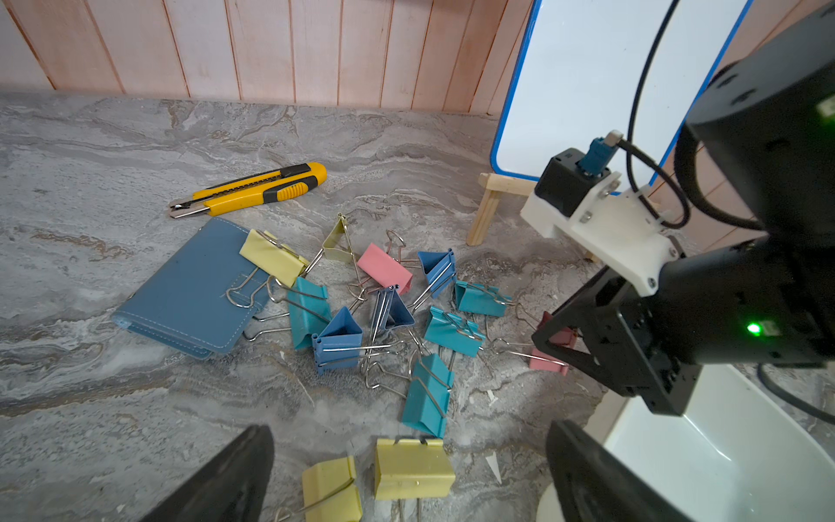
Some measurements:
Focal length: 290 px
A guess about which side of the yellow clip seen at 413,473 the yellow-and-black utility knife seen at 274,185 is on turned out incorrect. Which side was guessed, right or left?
right
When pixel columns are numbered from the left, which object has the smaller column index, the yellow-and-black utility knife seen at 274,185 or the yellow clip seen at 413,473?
the yellow-and-black utility knife
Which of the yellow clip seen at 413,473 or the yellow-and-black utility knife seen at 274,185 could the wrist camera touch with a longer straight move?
the yellow-and-black utility knife
